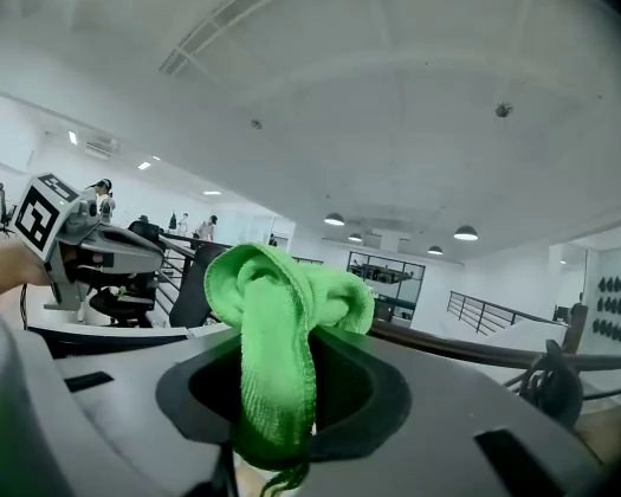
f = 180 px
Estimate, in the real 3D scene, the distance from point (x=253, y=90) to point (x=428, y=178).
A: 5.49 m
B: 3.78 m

B

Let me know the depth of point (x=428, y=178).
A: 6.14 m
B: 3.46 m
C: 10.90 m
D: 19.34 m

B

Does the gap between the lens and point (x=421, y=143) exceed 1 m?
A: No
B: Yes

B

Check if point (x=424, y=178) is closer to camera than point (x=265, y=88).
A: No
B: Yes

A

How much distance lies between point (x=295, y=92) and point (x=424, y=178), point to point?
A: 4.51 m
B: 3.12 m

B

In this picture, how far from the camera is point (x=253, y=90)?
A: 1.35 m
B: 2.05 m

B

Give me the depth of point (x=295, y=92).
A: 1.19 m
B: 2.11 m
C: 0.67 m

B

